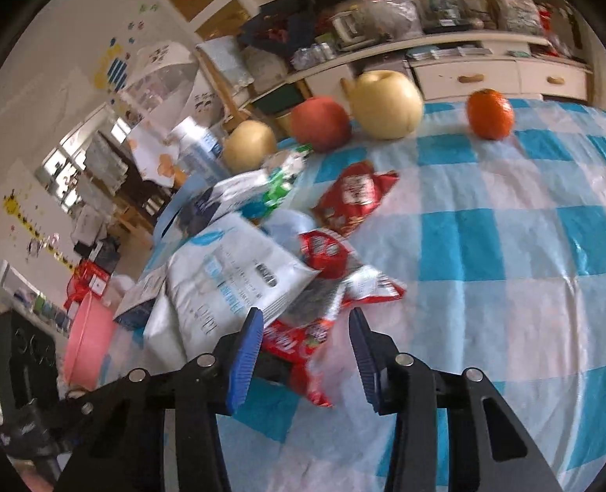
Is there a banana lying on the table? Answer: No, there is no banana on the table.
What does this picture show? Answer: A black gripper reaches toward a pile of snack wrappers and packets on a checked cloth, with several fruits behind them and a cluttered room in the background.
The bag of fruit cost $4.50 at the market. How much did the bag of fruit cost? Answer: $4.50
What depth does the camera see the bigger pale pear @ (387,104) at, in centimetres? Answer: The z-distance from the camera to the bigger pale pear @ (387,104) is 19.6cm.
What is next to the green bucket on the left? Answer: The bucket is pink, not green.
